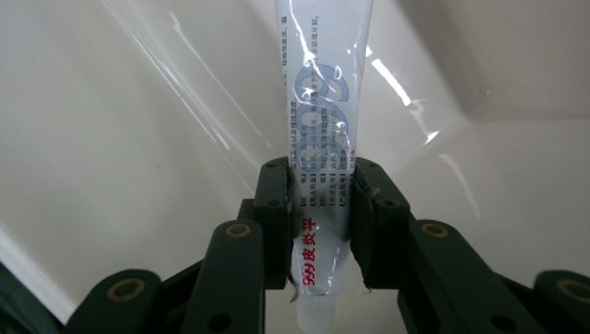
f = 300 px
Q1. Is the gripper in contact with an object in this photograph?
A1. Yes, the gripper's jaws are holding an object between them.

Q2. Need depth of the soft white tube at <320, 139> from the camera.
A2. 3.5 in, roughly.

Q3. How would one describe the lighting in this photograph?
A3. The lighting is rather dim, with some bright reflections on the glossy pale surface.

Q4. Looking at this photo, what's the depth of the spot at pixel <365, 17>?
A4. I'd estimate 3.1 in.

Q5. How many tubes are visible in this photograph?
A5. There is one tube visible in the photograph.

Q6. Pick the nearer of the spot at pixel <259, 220> and the spot at pixel <174, 86>.
A6. The nearer one is the spot at pixel <259, 220>.

Q7. Is it the case that the spot at pixel <16, 166> lies farther from the camera than the spot at pixel <387, 17>?
A7. No

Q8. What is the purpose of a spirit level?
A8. A spirit level is used to check whether a surface is perfectly horizontal or vertical.

